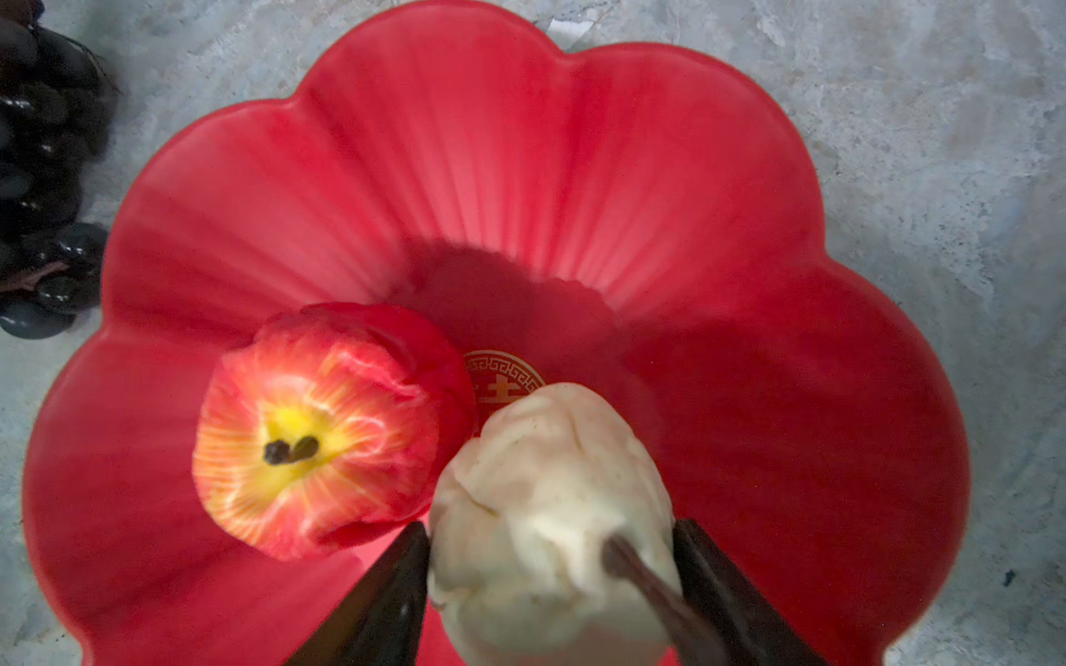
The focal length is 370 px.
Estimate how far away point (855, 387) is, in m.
0.102
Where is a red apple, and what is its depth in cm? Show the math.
Pixel: (338, 419)
Edges: (295, 314), (366, 540)
Size in pixels = √((366 - 295)² + (540 - 314)²) = 237 px
Physical size ≈ 5.6 cm
Distance = focal length × physical size / size in pixels = 370 × 5.6 / 237 = 8.7 cm
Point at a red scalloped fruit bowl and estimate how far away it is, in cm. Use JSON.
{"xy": [583, 204], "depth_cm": 14.1}
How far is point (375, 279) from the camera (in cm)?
15.1
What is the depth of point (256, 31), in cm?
18.8
